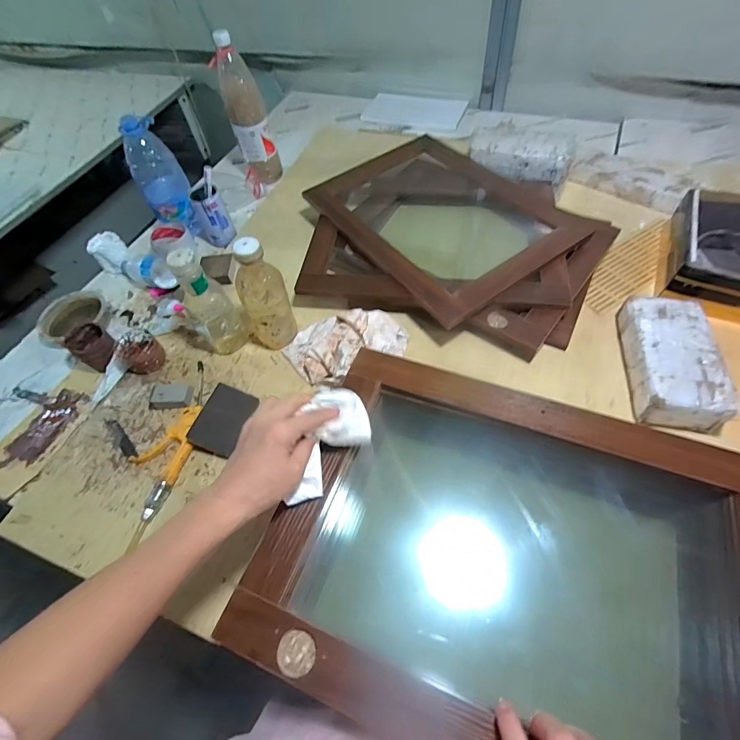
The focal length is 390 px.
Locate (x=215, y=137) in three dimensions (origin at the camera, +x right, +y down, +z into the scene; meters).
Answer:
(-0.602, -0.907, 1.523)

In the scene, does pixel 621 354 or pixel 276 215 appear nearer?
pixel 621 354

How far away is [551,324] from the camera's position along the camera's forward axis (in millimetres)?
641

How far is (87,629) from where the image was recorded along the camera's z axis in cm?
28.1

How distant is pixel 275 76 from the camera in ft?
4.160

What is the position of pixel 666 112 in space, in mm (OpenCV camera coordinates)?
(785, -680, 1034)

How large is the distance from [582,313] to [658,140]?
0.690 m

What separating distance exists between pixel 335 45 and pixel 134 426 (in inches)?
48.84

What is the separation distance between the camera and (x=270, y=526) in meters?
0.405

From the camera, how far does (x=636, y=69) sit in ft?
3.518

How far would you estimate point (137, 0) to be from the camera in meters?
1.399

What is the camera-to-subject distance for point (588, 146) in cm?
99.6

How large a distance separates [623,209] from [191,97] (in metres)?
1.459

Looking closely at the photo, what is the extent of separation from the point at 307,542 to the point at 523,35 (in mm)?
1291

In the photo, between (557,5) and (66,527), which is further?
(557,5)

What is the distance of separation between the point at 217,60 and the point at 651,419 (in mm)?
1046

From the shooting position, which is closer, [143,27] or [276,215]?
[276,215]

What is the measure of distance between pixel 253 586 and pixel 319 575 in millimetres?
92

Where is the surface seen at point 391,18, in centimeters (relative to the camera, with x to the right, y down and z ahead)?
(6.0, -99.4, 110.3)

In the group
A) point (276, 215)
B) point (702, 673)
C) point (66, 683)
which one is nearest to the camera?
point (66, 683)

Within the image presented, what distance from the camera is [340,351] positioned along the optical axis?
0.626m

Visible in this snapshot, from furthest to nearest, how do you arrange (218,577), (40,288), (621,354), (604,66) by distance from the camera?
(40,288)
(604,66)
(621,354)
(218,577)

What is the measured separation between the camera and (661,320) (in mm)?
605
